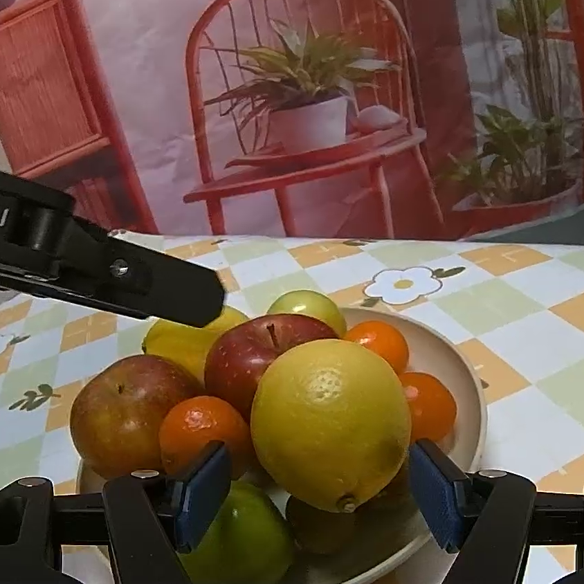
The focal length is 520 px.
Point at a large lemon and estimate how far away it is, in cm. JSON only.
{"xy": [332, 420], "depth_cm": 13.8}
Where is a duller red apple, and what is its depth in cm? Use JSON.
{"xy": [128, 413], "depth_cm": 21.3}
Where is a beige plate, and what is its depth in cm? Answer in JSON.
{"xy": [470, 392], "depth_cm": 22.4}
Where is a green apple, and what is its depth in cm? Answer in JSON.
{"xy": [239, 544], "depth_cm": 16.3}
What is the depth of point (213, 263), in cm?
48.7
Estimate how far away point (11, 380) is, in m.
0.38
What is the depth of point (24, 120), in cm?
71.4
